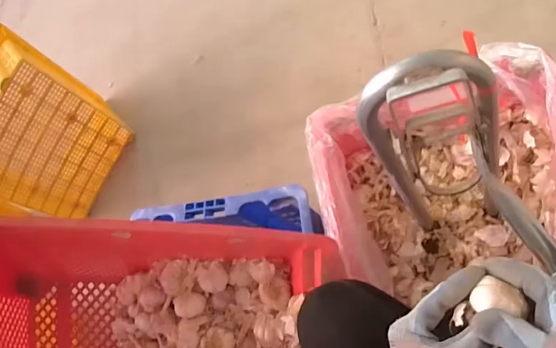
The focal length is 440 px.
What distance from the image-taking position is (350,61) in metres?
1.115

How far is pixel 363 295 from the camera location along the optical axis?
0.455 metres

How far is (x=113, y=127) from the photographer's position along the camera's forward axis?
49.41 inches

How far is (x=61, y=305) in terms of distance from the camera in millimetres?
727

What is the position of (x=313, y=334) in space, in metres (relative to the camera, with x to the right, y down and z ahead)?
(0.034, 0.180, 0.472)

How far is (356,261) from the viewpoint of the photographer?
62.7 centimetres

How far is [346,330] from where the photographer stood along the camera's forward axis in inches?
17.82

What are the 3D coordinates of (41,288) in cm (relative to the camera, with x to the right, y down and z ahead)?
(-48.2, 19.2, 74.9)

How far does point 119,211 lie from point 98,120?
0.266m

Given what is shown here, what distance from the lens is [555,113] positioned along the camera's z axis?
0.544 m

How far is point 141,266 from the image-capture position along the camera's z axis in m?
0.729

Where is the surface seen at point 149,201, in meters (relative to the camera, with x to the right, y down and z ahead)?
(-0.373, 0.067, 1.215)

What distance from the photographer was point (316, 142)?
0.687m
